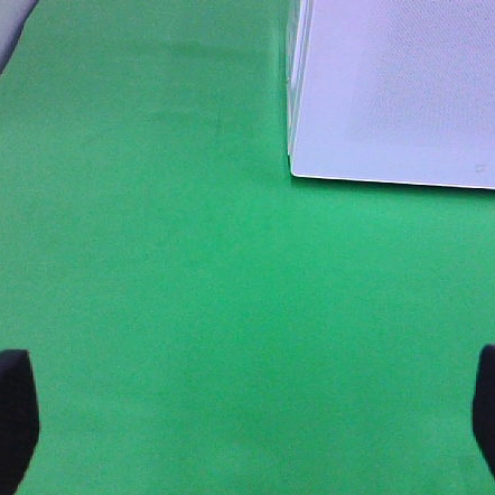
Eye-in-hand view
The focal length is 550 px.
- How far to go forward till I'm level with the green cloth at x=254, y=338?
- The axial distance from the jaws to the green cloth at x=254, y=338 is 10.7 inches.
